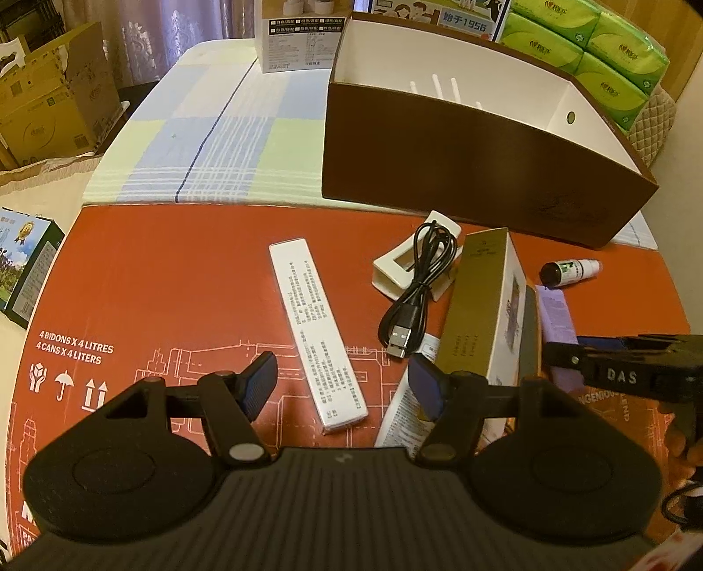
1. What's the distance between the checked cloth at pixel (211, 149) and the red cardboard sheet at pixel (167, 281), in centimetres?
16.7 cm
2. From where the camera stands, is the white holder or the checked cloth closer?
the white holder
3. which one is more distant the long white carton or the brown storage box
the brown storage box
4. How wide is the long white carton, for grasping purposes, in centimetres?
2.6 cm
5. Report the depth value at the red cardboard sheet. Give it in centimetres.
24.0 cm
